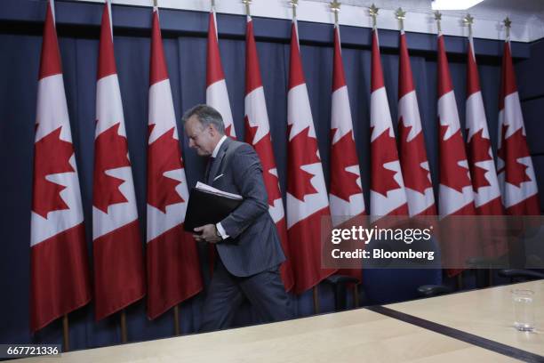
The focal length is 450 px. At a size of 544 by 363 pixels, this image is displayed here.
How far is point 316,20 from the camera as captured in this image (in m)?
3.22

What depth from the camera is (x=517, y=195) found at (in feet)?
11.6

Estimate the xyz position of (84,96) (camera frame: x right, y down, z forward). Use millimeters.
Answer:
(-1148, -521, 2742)

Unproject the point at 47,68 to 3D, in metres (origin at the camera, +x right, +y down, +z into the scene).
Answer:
(-1.23, -0.61, 2.44)

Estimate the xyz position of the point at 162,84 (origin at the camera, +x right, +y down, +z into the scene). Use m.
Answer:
(-0.65, -0.57, 2.66)

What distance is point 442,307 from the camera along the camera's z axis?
1624mm

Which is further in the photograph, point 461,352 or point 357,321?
point 357,321

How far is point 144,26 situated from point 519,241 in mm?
2889

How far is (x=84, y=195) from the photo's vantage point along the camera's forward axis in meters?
2.71

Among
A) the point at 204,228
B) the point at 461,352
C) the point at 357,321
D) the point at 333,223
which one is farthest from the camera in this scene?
the point at 333,223

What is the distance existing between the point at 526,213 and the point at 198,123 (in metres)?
2.78

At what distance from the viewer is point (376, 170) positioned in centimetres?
313

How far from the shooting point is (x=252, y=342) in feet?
4.26

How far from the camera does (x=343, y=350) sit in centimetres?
121

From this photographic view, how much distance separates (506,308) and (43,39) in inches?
102

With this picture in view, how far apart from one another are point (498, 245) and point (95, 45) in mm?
3238

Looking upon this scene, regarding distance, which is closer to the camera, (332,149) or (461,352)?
(461,352)

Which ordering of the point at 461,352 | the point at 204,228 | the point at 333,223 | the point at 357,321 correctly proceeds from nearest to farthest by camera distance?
the point at 461,352
the point at 357,321
the point at 204,228
the point at 333,223

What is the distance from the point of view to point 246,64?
2.92 metres

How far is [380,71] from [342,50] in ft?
1.20

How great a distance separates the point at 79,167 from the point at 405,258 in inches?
76.7

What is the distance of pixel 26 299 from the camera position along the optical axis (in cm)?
259
